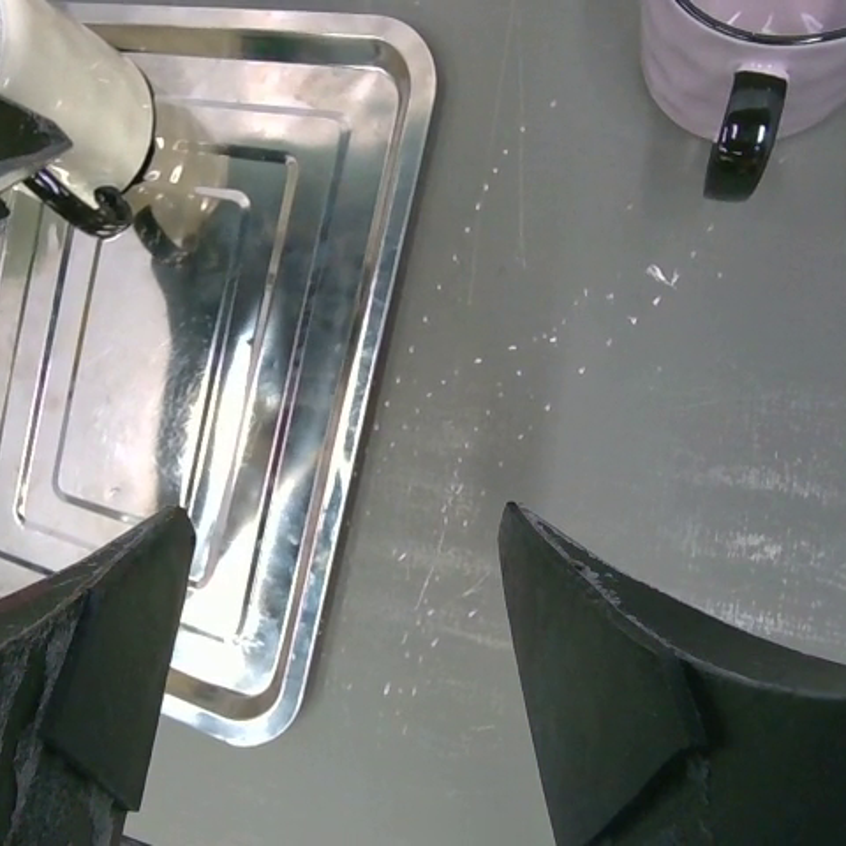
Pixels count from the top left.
- To move the lilac mug toward the frame edge it is already nearest, should the wrist yaw right or left?
- left
- Should the camera pan left to bring the lilac mug to the centre of the shot?
- no
